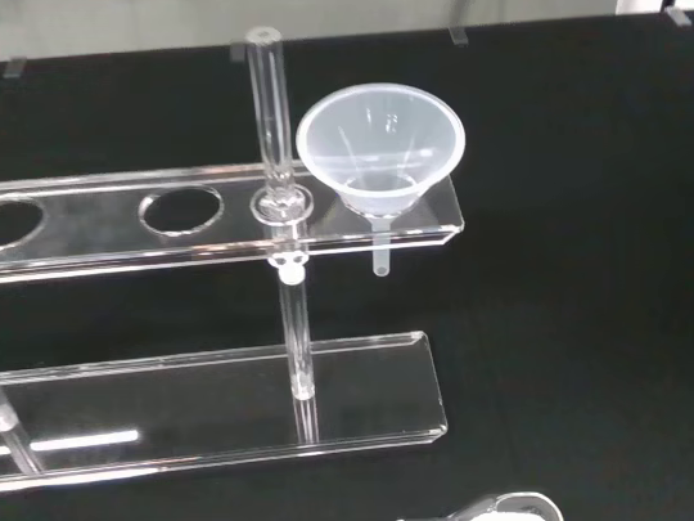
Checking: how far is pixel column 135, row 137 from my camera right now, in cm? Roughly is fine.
roughly 83 cm

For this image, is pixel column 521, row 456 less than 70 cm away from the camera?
yes

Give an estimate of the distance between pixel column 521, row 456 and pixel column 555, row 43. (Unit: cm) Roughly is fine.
roughly 60 cm

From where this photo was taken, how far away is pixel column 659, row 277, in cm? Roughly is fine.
roughly 66 cm

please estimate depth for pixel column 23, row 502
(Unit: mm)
roughly 522 mm

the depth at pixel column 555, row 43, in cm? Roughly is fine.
roughly 96 cm

